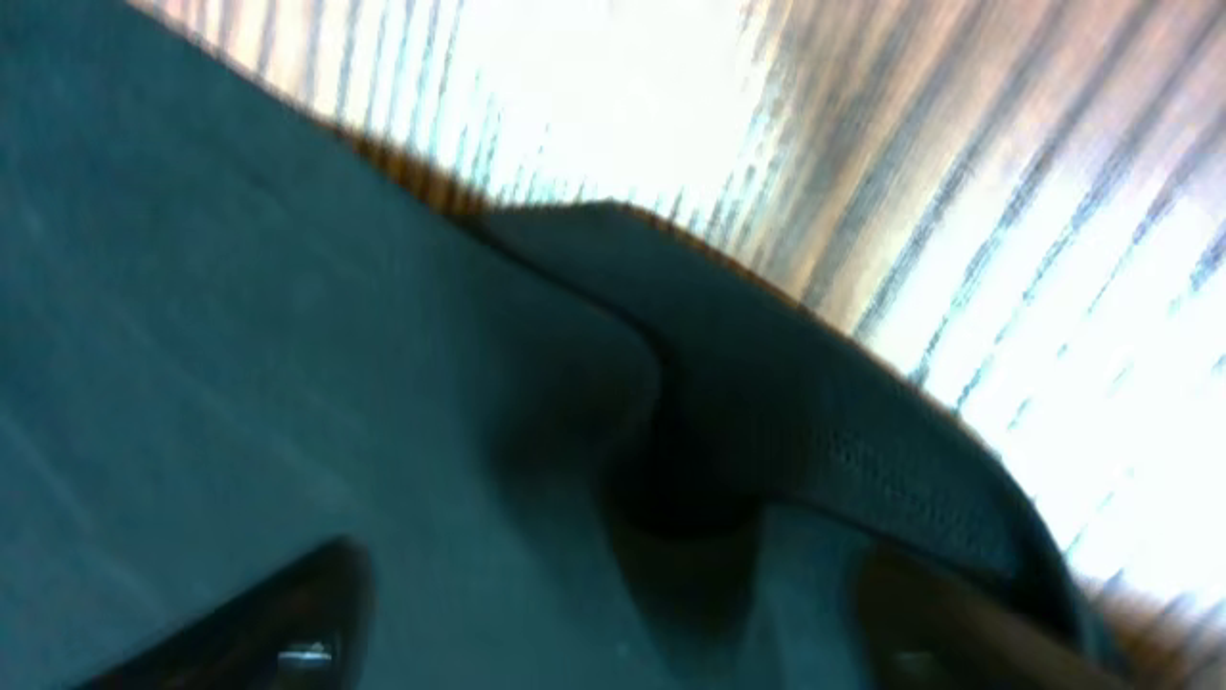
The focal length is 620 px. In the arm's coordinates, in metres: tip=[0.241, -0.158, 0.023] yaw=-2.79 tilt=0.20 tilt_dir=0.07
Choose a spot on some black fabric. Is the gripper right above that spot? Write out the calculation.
Black fabric: at (619, 460)
Where the gripper would land: (633, 477)
Gap right in the picture ≈ -0.003 m
Gap up in the picture ≈ 0.003 m
Picture right, in the arm's axes = (cos(yaw), sin(yaw)) = (cos(-2.79), sin(-2.79)) = (-0.939, -0.344)
Picture up, in the arm's axes = (-sin(yaw), cos(yaw)) = (0.344, -0.939)
Move = gap right · picture right + gap up · picture up = -0.003 · (-0.939, -0.344) + 0.003 · (0.344, -0.939) = (0.004, -0.002) m
New position = tip + move = (0.241, -0.158) + (0.004, -0.002) = (0.245, -0.160) m
Length of the move = √(0.004² + (-0.002)²) = 0.004 m
Lined up (within 0.02 m)? 0.004 < 0.02, so yes
